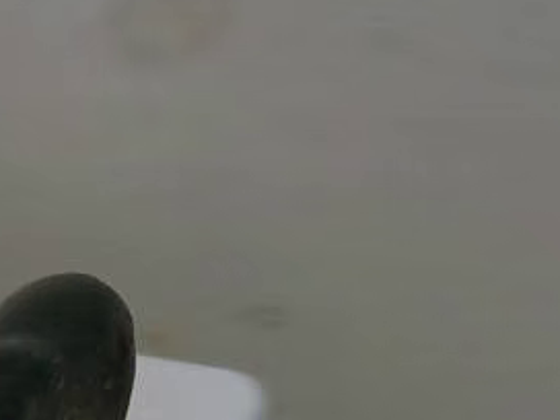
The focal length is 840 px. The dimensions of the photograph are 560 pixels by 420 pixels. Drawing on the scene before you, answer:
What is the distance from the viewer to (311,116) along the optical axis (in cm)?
43.2

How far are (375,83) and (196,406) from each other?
0.584ft

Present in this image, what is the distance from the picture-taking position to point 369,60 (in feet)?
1.35

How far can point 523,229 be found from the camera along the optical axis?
1.351 feet

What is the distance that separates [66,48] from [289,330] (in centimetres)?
19.8

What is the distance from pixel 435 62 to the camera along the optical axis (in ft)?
1.31

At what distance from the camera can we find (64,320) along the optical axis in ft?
0.29

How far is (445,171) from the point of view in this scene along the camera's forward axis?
416mm

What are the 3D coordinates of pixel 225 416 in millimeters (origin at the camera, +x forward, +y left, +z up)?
(342, 22, -85)

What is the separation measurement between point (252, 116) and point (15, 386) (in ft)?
1.24

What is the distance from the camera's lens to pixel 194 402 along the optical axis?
0.35 m

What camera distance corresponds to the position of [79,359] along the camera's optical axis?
83 millimetres

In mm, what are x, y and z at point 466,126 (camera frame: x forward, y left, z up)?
(405, -91, 40)

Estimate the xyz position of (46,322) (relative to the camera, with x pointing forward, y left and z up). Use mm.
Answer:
(88, 24, -12)

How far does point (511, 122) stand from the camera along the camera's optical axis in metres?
0.40
